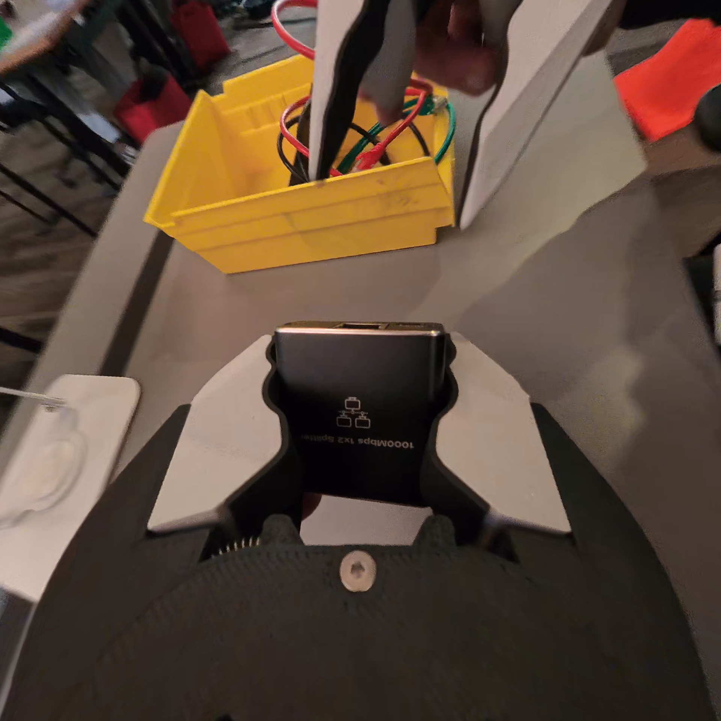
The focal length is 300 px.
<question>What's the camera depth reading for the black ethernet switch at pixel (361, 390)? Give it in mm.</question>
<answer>91</answer>
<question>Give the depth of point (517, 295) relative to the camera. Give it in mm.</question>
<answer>267</answer>
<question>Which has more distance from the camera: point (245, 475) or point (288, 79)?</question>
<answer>point (288, 79)</answer>
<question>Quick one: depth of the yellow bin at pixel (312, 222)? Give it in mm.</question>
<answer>288</answer>
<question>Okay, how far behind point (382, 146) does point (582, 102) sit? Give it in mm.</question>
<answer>51</answer>
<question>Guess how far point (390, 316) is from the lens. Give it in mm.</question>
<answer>298</answer>
